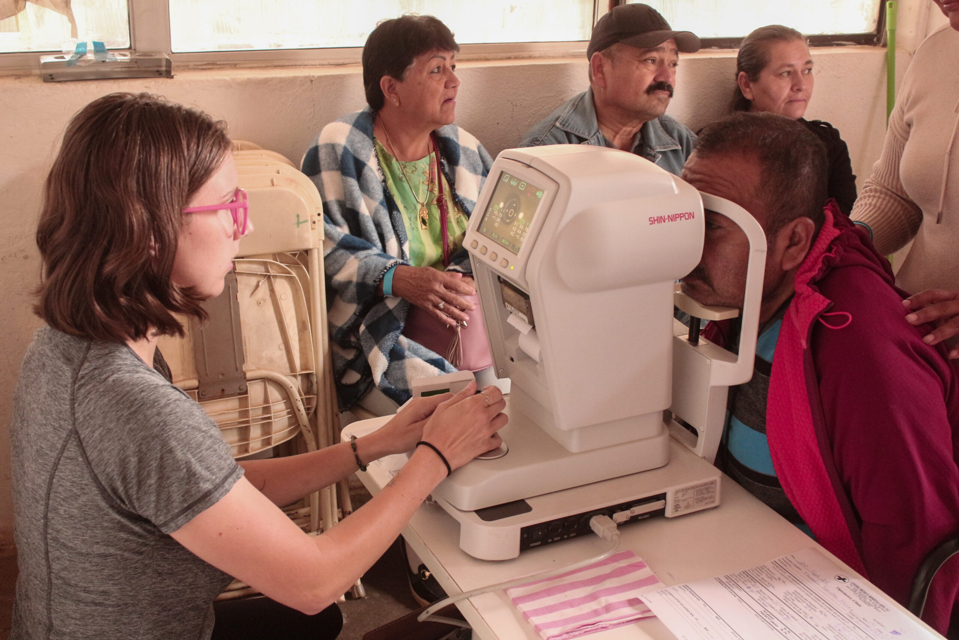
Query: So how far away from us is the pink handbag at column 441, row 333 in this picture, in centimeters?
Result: around 239.5 cm
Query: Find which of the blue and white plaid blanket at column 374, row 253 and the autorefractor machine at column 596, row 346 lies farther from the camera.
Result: the blue and white plaid blanket
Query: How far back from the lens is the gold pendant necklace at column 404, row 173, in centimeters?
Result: around 251.0 cm
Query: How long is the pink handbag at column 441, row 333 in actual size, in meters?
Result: around 0.435 m
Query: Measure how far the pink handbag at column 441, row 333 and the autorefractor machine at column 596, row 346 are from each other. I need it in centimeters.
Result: around 79.4 cm
